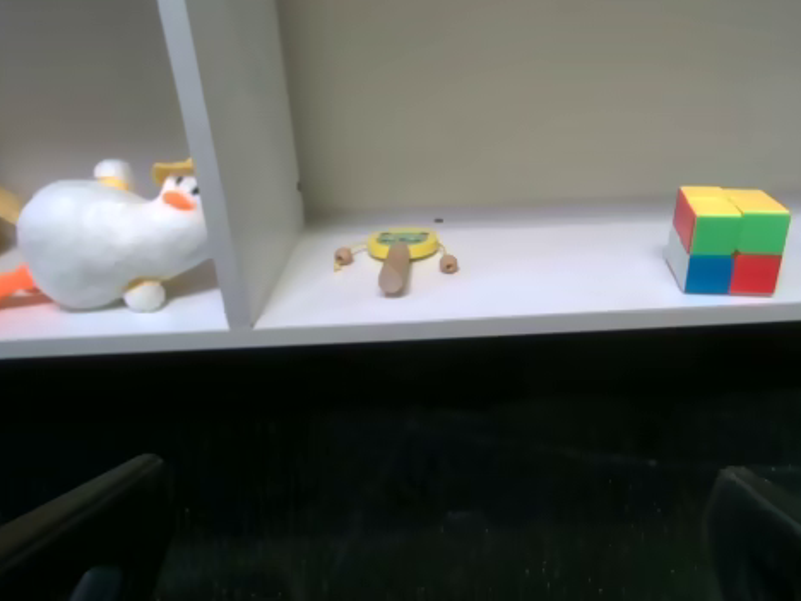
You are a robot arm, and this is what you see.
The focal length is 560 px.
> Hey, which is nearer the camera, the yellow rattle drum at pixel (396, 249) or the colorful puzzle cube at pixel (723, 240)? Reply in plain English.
Closer: the colorful puzzle cube
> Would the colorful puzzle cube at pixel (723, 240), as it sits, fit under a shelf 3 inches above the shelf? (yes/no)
yes
